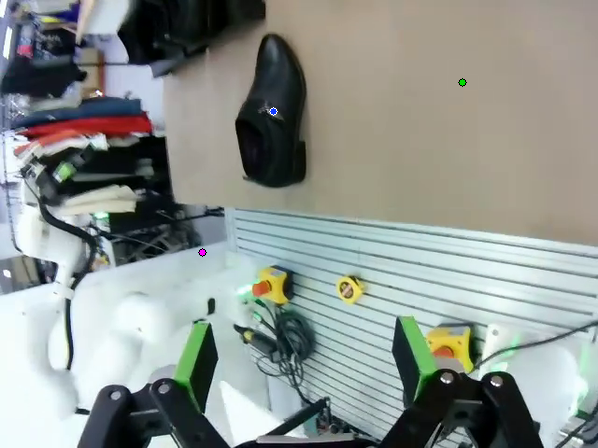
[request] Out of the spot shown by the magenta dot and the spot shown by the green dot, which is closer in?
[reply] the spot shown by the green dot
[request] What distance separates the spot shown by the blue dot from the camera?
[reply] 0.512 m
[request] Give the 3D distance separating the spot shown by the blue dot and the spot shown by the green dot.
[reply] 0.286 m
